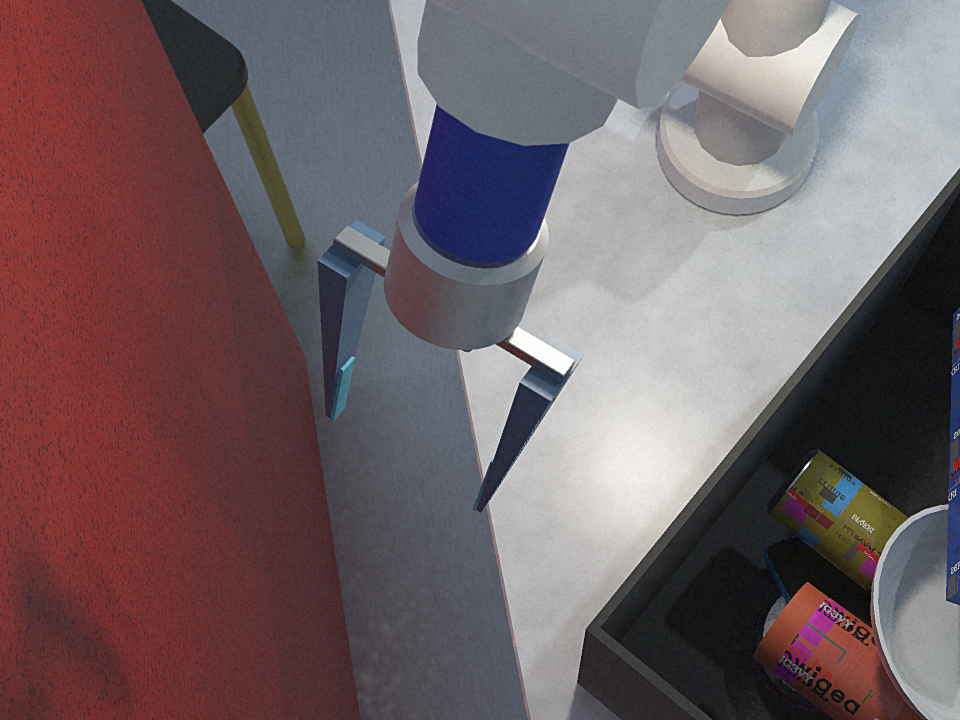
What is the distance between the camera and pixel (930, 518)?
~80.9 centimeters.
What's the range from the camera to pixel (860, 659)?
~81.2 centimeters.
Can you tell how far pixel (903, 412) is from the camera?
~100.5 centimeters.
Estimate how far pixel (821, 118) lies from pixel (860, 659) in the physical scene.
~46.5 centimeters.
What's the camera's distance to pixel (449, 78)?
~44.2 centimeters.
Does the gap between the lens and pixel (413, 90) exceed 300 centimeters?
No.
